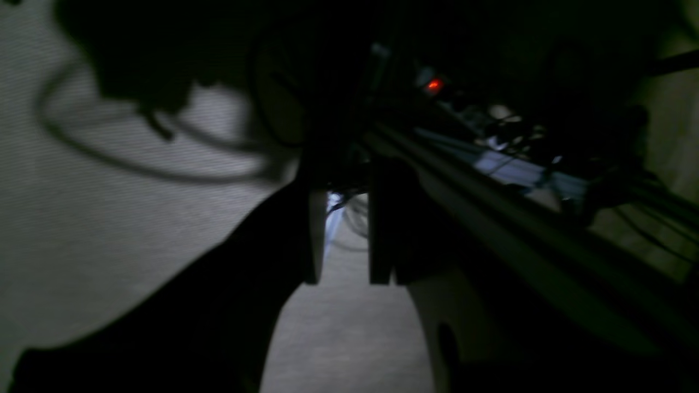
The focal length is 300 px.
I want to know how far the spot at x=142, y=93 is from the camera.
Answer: About 48.3 centimetres
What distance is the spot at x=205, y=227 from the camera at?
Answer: About 59.5 centimetres
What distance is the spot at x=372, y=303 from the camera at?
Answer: About 75.6 centimetres
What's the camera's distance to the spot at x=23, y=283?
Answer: About 55.2 centimetres
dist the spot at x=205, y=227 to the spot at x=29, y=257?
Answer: About 31.2 centimetres
